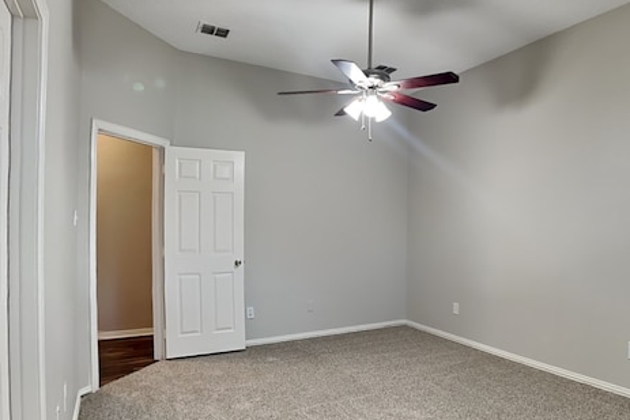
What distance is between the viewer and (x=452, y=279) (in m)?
5.04

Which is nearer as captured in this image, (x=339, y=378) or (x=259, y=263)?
(x=339, y=378)

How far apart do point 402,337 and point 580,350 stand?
193cm

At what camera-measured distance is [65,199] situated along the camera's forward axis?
2768 millimetres

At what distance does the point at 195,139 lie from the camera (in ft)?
15.6

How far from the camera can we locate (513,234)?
433cm

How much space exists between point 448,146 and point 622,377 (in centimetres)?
286

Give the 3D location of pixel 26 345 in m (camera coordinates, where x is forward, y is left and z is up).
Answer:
(1.69, 1.01, -0.48)

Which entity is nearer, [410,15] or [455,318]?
[410,15]

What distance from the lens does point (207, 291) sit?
4.60m

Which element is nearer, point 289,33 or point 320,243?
point 289,33

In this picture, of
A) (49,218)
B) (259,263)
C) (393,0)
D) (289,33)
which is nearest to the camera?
(49,218)

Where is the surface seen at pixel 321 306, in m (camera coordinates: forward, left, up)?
(5.33, -0.09, -1.12)

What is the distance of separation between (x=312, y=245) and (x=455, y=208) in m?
1.66

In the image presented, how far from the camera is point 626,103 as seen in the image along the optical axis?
3.43 meters

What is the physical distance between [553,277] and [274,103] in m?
3.32

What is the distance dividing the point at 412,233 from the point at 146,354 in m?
3.29

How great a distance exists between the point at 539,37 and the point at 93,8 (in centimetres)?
368

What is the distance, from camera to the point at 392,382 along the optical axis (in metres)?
3.66

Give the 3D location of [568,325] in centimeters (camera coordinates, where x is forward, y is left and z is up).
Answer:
(376, -217, -99)

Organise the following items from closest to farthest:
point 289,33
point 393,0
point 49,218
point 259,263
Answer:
1. point 49,218
2. point 393,0
3. point 289,33
4. point 259,263

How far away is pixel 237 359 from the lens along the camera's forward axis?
4.41 metres

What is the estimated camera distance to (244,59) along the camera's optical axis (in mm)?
4928
